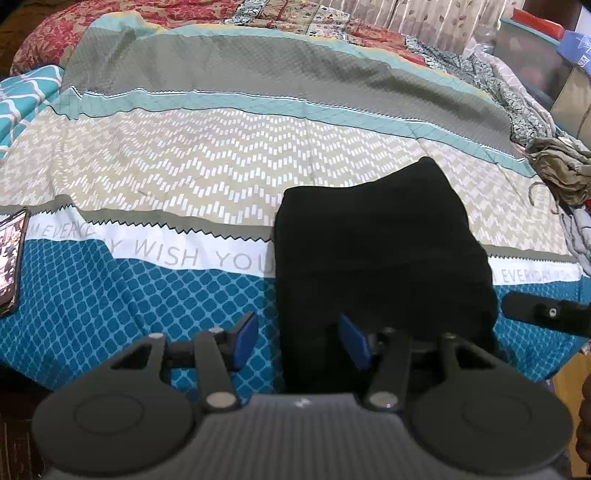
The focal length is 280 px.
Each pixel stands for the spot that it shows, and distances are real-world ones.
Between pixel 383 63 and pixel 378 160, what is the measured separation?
1.292 ft

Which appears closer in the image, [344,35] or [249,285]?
[249,285]

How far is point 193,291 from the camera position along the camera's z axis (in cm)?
21.3

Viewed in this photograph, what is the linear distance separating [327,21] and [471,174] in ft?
2.687

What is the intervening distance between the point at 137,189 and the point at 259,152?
16.8cm

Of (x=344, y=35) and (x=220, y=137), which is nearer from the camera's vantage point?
(x=220, y=137)

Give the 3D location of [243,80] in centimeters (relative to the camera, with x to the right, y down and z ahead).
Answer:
(-13.0, -37.3, 50.8)

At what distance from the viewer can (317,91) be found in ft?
1.770

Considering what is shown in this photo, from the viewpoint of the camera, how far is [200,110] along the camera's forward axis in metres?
0.410

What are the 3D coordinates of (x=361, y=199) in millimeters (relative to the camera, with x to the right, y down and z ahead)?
(44, -39, 203)

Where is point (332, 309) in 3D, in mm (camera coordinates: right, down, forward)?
(17, 33, 153)

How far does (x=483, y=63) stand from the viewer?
0.831 metres

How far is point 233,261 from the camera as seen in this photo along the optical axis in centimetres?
24.0

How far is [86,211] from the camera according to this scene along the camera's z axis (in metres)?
0.235

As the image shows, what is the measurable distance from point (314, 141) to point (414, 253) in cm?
29.8

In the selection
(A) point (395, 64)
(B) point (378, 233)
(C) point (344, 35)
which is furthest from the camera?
(C) point (344, 35)

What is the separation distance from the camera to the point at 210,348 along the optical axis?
0.084 metres

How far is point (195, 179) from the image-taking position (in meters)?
0.293

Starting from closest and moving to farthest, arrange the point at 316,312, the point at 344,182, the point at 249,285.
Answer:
the point at 316,312, the point at 249,285, the point at 344,182

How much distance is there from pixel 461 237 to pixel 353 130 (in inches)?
13.82

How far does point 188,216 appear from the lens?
0.257 m

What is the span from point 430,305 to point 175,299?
186 millimetres

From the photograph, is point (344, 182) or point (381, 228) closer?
point (381, 228)
